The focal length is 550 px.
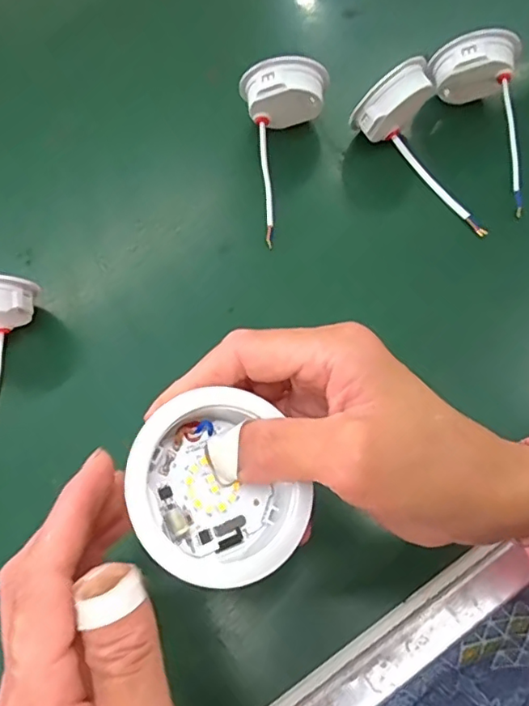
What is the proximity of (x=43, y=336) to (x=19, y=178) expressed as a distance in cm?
18.8

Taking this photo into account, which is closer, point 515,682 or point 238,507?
point 238,507

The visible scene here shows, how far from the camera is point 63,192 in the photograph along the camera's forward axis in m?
0.47

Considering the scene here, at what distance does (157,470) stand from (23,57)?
19.71 inches

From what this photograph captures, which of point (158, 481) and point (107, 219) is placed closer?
point (158, 481)

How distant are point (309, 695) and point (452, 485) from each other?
177mm

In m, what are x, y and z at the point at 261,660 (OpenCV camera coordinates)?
(-0.002, 0.227, 0.403)

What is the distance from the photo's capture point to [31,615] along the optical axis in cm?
17.9

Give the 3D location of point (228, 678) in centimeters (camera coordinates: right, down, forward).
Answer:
(-2.6, 23.6, 39.6)

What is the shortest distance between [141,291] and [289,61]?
0.21 m

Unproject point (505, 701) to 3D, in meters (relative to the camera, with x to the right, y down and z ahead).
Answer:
(0.142, 0.205, 0.322)

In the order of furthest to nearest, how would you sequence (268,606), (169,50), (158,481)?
(169,50)
(268,606)
(158,481)

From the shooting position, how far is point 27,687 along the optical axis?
169mm

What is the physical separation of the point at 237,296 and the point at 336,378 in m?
0.22

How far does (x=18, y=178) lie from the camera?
1.624ft

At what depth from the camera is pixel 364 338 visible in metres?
0.22

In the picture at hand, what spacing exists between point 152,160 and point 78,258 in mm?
114

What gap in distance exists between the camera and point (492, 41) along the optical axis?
0.43 meters

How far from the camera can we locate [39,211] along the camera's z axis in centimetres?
45.7

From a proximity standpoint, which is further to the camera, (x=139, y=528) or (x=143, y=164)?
(x=143, y=164)

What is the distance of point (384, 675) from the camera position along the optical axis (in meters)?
0.29

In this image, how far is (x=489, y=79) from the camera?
17.99 inches

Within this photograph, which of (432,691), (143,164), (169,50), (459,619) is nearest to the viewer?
(459,619)
